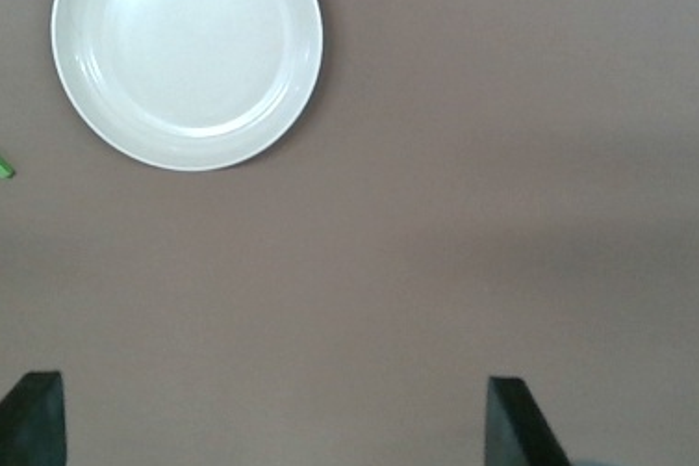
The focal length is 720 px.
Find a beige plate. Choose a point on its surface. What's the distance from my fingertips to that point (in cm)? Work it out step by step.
Where the fingertips would meet: at (281, 392), depth ~ 16.4 cm
Beige plate: at (186, 34), depth ~ 54.5 cm
Ahead = object depth - fingertip depth = 54.5 - 16.4 = 38.1 cm
Right of the fingertips ~ -9.8 cm
Down from the fingertips ~ -13.3 cm
Distance = sqrt(ahead**2 + right**2 + down**2) = sqrt(38.1**2 + (-9.8)**2 + (-13.3)**2) = 41.5 cm
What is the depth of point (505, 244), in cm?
57.8
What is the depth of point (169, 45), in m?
0.547
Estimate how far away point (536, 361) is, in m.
0.597
